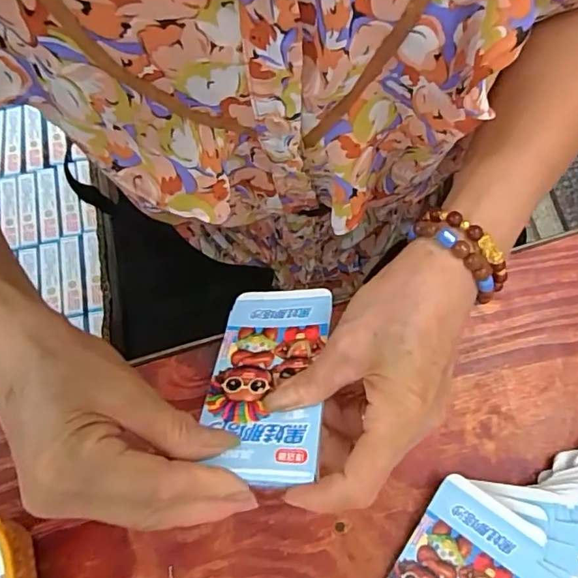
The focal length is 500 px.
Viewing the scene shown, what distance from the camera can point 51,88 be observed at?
0.215 m

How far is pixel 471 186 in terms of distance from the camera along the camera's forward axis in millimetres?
256

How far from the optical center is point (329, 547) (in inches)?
13.19

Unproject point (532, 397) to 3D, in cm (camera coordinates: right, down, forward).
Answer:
(17.1, 7.6, 34.3)

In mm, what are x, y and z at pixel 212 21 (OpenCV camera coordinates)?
(-29, -105, 196)

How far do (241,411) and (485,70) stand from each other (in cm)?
20.2

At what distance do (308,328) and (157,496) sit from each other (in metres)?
0.126

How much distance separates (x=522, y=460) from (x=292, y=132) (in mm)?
263

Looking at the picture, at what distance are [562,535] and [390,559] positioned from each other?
0.350 feet

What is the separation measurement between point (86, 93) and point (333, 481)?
19.8 centimetres

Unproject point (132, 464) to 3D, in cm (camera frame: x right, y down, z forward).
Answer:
(-6.5, 7.4, 22.2)

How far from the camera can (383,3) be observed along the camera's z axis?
0.596 feet

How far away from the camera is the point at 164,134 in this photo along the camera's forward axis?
9.25 inches

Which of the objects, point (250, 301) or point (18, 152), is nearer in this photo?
point (250, 301)

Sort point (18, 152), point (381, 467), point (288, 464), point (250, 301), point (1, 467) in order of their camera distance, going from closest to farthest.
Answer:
point (381, 467)
point (288, 464)
point (250, 301)
point (1, 467)
point (18, 152)

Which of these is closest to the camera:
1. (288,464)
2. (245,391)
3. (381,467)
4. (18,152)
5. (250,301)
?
(381,467)

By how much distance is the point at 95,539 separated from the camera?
353mm

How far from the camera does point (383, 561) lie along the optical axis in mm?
328

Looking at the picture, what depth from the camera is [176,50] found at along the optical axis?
20.3 cm

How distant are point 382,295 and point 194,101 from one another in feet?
0.412

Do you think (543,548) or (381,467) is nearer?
(381,467)

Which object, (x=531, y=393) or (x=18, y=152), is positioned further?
(x=18, y=152)

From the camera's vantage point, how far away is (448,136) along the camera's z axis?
24.0 centimetres
